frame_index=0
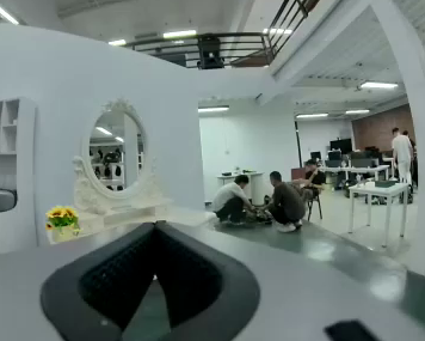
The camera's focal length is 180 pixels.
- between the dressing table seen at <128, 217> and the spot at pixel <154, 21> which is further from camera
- the spot at pixel <154, 21>
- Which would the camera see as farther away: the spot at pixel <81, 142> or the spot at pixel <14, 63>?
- the spot at pixel <14, 63>
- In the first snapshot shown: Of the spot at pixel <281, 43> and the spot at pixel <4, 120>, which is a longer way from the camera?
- the spot at pixel <281, 43>
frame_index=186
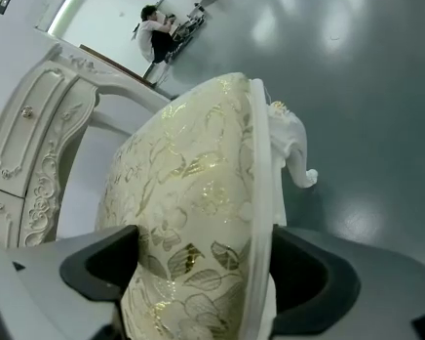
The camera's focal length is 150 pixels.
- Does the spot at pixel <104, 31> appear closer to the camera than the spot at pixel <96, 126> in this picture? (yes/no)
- no
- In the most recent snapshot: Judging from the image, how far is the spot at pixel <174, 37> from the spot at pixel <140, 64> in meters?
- 1.474 m
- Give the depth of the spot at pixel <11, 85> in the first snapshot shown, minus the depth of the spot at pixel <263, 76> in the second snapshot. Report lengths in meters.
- 0.574 m
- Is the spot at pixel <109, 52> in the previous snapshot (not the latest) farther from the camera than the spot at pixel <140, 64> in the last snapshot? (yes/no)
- no
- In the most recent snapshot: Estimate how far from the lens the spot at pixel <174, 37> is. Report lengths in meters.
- 1.701 m
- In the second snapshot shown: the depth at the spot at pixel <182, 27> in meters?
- 1.792 m
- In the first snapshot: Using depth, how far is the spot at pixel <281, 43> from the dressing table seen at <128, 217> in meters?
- 4.369 m
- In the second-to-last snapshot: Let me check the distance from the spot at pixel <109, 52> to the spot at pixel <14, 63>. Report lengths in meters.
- 1.497 m
